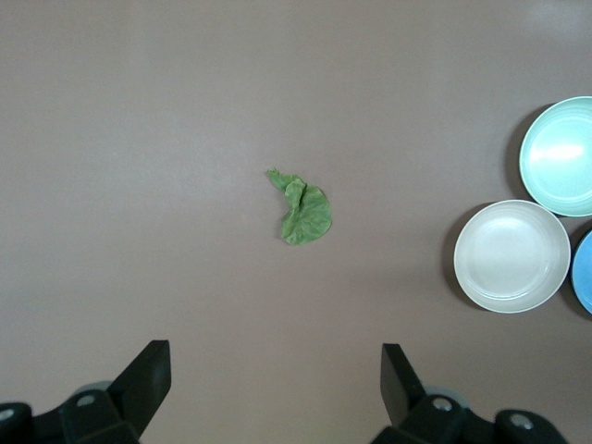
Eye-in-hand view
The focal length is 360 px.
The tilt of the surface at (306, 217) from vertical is 89 deg.
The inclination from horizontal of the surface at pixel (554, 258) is 30 deg.
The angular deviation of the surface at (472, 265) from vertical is 82 deg.
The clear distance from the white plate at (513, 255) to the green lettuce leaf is 21.6 cm.
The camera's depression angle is 85 deg.
